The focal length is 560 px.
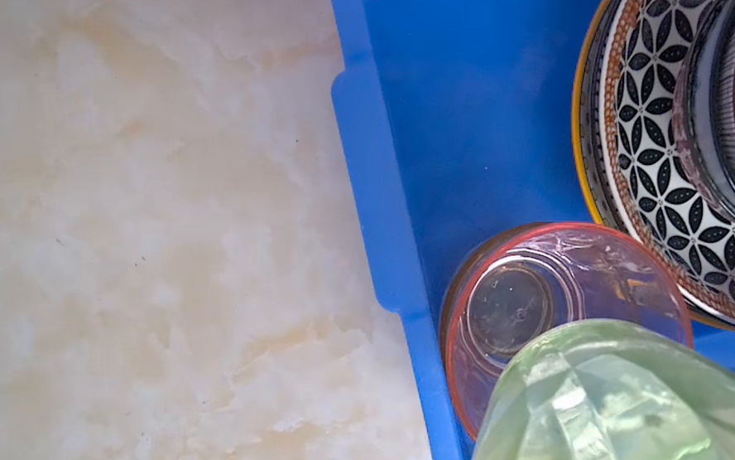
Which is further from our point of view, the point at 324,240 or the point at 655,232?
the point at 324,240

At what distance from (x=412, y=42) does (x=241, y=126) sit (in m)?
0.103

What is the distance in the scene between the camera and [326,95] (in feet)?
1.058

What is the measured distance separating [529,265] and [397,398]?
0.158 m

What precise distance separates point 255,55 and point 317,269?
11.4 centimetres

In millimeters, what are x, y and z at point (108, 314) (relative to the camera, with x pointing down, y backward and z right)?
(45, -324, -138)

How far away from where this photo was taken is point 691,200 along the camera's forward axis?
276 millimetres

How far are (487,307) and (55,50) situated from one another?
27.6 centimetres

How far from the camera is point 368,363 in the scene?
1.028 ft

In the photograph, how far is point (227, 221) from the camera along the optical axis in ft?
1.058

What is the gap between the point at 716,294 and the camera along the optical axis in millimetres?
250

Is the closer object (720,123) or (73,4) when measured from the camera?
(720,123)

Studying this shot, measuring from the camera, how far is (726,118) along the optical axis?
199mm

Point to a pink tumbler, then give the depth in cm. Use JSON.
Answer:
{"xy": [536, 305], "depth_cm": 18.2}

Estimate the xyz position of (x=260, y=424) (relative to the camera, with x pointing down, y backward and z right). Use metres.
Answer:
(0.103, -0.315, -0.058)

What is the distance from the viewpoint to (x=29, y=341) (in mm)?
325

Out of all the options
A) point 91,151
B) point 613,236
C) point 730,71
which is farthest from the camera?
point 91,151

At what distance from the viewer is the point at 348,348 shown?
0.315 metres
